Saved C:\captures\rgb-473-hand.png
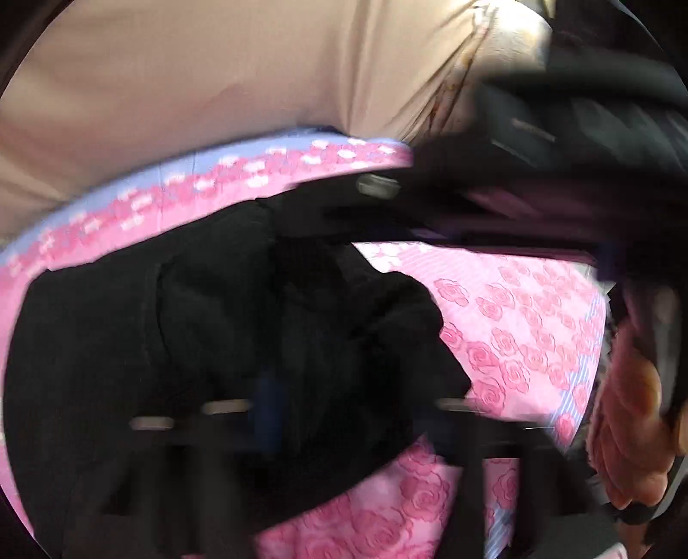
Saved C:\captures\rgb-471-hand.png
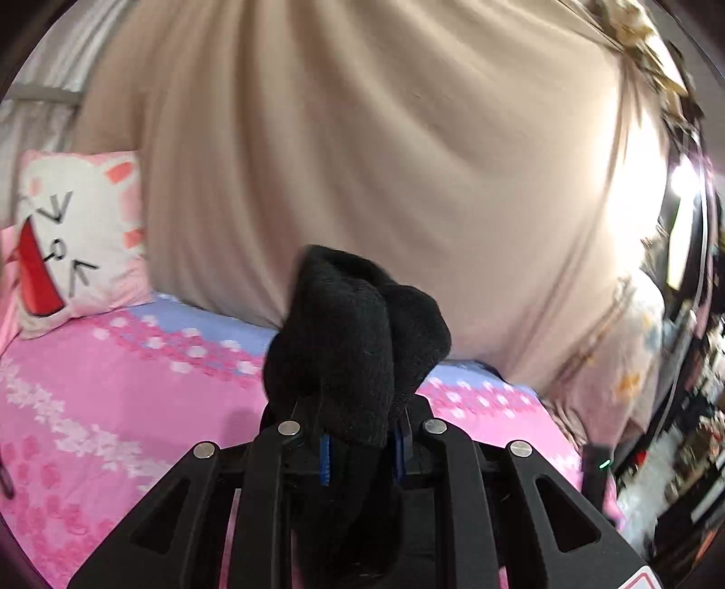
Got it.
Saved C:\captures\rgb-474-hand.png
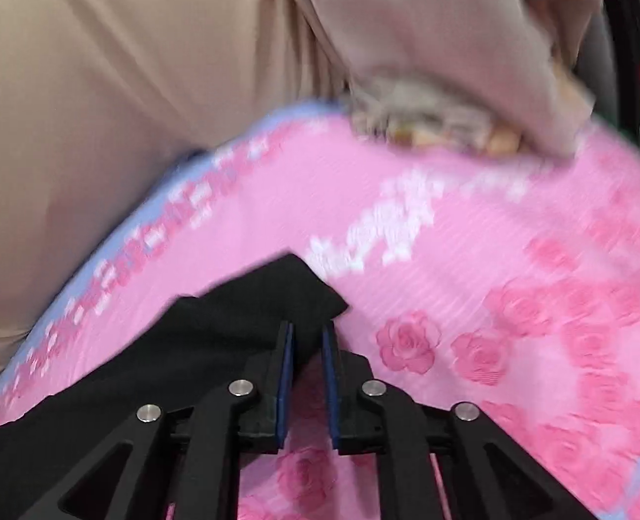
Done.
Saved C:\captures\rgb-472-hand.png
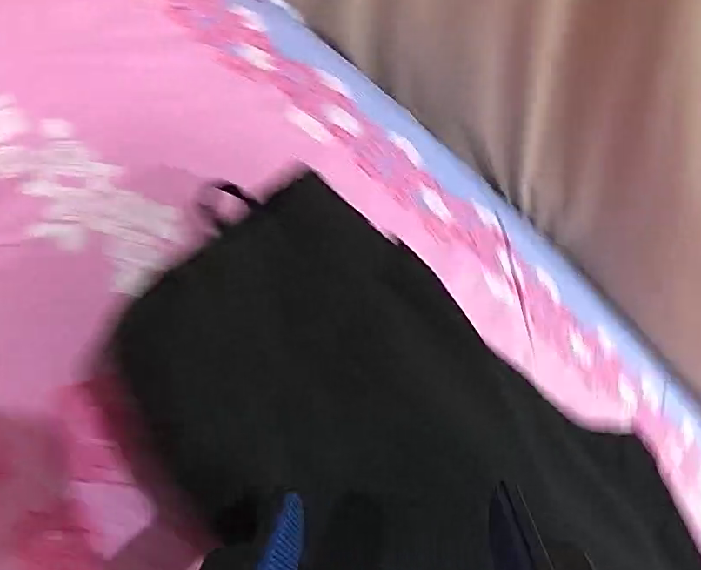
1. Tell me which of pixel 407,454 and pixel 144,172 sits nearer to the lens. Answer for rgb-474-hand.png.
pixel 407,454
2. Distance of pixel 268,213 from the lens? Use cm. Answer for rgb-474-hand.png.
roughly 29.2 centimetres
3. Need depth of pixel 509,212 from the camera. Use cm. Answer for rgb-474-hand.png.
roughly 17.6 centimetres
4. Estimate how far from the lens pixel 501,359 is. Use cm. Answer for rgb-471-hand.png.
roughly 80.9 centimetres
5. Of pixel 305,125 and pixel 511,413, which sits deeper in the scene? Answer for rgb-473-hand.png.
pixel 305,125
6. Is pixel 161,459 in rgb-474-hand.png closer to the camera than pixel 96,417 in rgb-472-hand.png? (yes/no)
yes
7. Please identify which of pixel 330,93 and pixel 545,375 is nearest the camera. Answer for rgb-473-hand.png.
pixel 545,375
